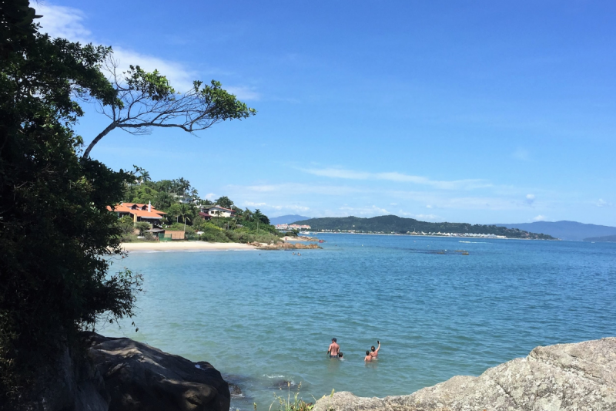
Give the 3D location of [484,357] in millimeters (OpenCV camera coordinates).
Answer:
(6832, 5864, 16766)

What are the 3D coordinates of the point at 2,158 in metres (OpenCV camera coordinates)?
(-4.10, -0.63, 5.83)

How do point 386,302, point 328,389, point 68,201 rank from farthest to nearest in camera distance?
point 386,302 → point 328,389 → point 68,201

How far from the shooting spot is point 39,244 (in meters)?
5.55

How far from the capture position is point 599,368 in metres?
4.81

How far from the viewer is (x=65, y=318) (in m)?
6.11

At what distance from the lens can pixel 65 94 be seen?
9.18 metres

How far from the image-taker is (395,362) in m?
15.6

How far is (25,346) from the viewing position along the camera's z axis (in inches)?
215

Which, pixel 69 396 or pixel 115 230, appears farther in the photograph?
pixel 115 230

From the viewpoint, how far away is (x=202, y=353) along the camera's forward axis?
51.8ft

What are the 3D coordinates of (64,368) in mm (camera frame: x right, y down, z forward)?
(-3391, 2272, 6035)

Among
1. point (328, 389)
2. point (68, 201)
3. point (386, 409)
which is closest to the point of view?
point (386, 409)

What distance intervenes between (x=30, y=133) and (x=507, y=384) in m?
7.39

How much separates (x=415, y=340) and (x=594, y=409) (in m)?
15.3

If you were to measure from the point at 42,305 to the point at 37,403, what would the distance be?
120 centimetres

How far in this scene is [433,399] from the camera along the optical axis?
5.49 m

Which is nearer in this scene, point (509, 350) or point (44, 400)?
point (44, 400)

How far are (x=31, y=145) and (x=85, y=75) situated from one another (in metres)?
3.93

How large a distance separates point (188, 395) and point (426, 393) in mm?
5062

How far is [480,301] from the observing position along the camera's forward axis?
106 ft

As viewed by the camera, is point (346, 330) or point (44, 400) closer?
point (44, 400)

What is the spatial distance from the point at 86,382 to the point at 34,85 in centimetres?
542
